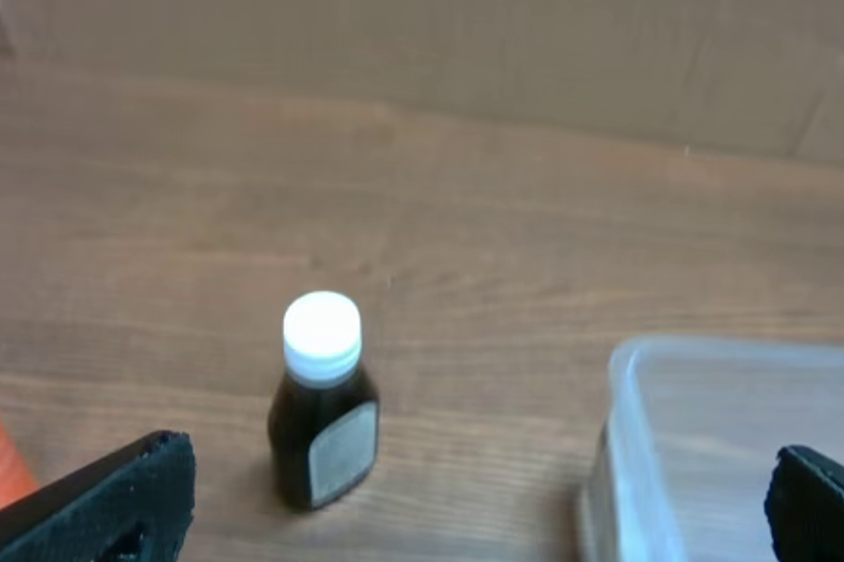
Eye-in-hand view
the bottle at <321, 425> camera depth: 24.7 centimetres
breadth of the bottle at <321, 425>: 4.3 centimetres
